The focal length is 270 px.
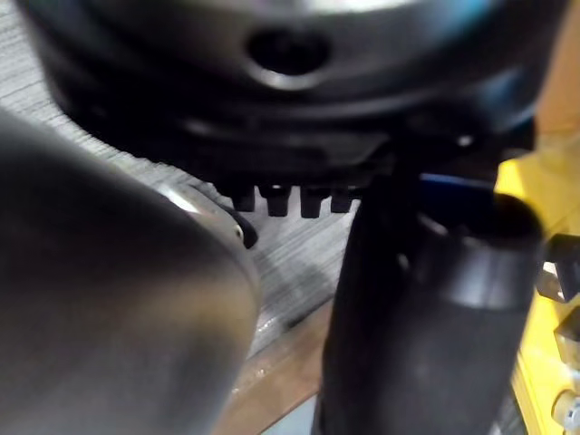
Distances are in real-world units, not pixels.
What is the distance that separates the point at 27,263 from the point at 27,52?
693 millimetres

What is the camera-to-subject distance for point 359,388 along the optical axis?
5.1cm

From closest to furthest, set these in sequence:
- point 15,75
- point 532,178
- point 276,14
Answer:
point 276,14, point 15,75, point 532,178

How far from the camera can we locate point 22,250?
0.062m

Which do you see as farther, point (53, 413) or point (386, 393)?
point (53, 413)

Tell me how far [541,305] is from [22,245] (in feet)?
3.163

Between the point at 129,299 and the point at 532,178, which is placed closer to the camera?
the point at 129,299

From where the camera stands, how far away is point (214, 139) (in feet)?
0.156

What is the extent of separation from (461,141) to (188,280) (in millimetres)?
74

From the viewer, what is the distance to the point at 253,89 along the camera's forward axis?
0.131 feet

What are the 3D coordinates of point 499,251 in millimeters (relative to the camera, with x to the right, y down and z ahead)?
(25, 3, 34)

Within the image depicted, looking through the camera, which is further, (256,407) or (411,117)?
(256,407)

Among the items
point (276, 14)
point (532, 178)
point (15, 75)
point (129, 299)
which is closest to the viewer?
point (276, 14)

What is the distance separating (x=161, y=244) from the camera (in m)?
0.073

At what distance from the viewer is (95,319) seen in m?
0.055

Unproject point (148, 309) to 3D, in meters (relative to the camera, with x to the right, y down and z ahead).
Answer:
(-0.037, 0.019, 0.065)

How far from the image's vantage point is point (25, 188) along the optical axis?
0.216 ft

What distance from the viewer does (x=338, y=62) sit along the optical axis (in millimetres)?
38

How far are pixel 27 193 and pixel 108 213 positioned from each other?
20 millimetres

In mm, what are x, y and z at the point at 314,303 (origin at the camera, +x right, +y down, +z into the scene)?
(29, 184, 692)

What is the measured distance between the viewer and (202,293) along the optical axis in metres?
0.082

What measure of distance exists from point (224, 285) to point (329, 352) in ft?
0.147

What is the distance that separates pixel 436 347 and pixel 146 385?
64mm
